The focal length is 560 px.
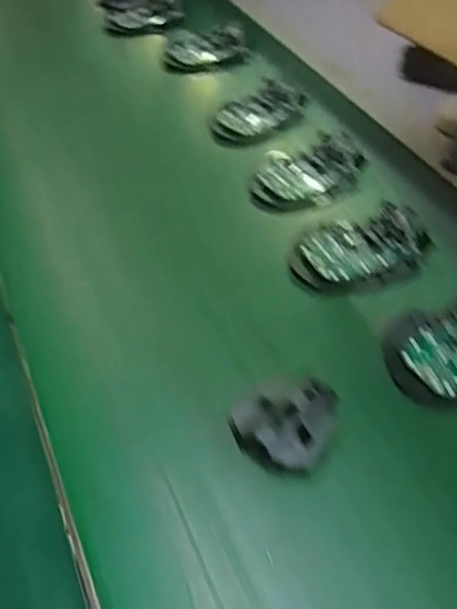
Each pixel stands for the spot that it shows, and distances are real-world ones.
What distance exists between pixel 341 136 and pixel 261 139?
0.078 meters

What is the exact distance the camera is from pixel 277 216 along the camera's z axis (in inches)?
18.43

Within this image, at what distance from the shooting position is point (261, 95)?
558 millimetres

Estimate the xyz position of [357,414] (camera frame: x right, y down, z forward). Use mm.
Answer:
(95, 80, 411)

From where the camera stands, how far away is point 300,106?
55.9 cm

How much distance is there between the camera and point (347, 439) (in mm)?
417

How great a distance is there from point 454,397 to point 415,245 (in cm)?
13.2

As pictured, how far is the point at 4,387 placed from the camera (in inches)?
13.91

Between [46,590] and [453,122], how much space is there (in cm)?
52.8

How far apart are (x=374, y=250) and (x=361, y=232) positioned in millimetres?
18

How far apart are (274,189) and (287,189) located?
0.012m

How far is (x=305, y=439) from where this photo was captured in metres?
0.318

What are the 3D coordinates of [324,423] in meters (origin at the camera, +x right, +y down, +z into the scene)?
(0.055, 0.068, 0.321)

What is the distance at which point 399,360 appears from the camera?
36.9 cm

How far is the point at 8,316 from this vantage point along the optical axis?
38.9 centimetres

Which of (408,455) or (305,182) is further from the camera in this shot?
(305,182)

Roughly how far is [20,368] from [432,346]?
0.271 meters

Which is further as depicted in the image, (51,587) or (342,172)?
(342,172)

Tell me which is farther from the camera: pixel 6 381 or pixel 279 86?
pixel 279 86

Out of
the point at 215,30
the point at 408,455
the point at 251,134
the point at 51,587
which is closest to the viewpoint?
the point at 51,587

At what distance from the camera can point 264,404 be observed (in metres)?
0.327

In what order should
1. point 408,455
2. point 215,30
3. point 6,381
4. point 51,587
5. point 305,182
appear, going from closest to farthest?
point 51,587 → point 6,381 → point 408,455 → point 305,182 → point 215,30

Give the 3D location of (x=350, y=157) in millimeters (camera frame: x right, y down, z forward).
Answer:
(111, -133, 497)
